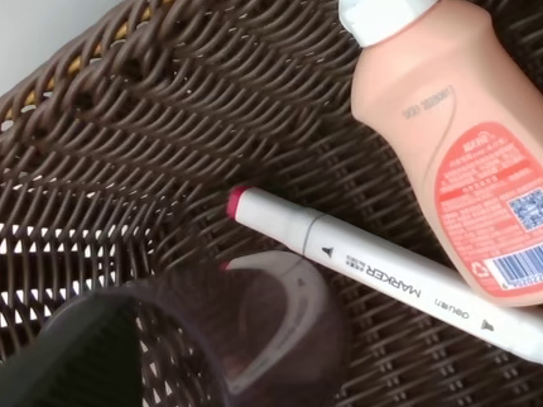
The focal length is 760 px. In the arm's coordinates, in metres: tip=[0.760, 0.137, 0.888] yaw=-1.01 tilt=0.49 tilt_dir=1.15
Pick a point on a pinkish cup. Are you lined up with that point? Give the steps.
Pinkish cup: at (256, 329)
Where the gripper would land: (478, 230)
Offset right in the image ~ -0.065 m
Offset up in the image ~ -0.030 m
Image right, in the arm's axes = (cos(yaw), sin(yaw)) = (cos(-1.01), sin(-1.01)) = (0.532, -0.847)
Image up, in the arm's axes = (-sin(yaw), cos(yaw)) = (0.847, 0.532)
Move = offset right * image right + offset up * image up = -0.065 * (0.532, -0.847) + (-0.030) * (0.847, 0.532) = (-0.060, 0.039) m
Target = tip + move = (0.760, 0.137) + (-0.060, 0.039) = (0.700, 0.176) m
Distance to move = sqrt((-0.060)**2 + 0.039**2) = 0.072 m
Lined up (within 0.02 m)? 0.072 >= 0.02, so no
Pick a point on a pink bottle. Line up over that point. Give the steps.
Pink bottle: at (484, 163)
Where the gripper would land: (478, 230)
Offset right in the image ~ 0.003 m
Offset up in the image ~ 0.019 m
Image right, in the arm's axes = (cos(yaw), sin(yaw)) = (cos(-1.01), sin(-1.01)) = (0.532, -0.847)
Image up, in the arm's axes = (-sin(yaw), cos(yaw)) = (0.847, 0.532)
Move = offset right * image right + offset up * image up = 0.003 * (0.532, -0.847) + 0.019 * (0.847, 0.532) = (0.018, 0.008) m
Target = tip + move = (0.760, 0.137) + (0.018, 0.008) = (0.778, 0.145) m
Distance to move = sqrt(0.018**2 + 0.008**2) = 0.01970 m
Lined up before moving (within 0.02 m)? 0.01970 < 0.02, so yes
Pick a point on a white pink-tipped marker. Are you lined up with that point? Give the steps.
White pink-tipped marker: at (419, 290)
Where the gripper would land: (478, 230)
Offset right in the image ~ -0.025 m
Offset up in the image ~ -0.026 m
Image right, in the arm's axes = (cos(yaw), sin(yaw)) = (cos(-1.01), sin(-1.01)) = (0.532, -0.847)
Image up, in the arm's axes = (-sin(yaw), cos(yaw)) = (0.847, 0.532)
Move = offset right * image right + offset up * image up = -0.025 * (0.532, -0.847) + (-0.026) * (0.847, 0.532) = (-0.035, 0.007) m
Target = tip + move = (0.760, 0.137) + (-0.035, 0.007) = (0.725, 0.144) m
Distance to move = sqrt((-0.035)**2 + 0.007**2) = 0.036 m
Lined up (within 0.02 m)? 0.036 >= 0.02, so no
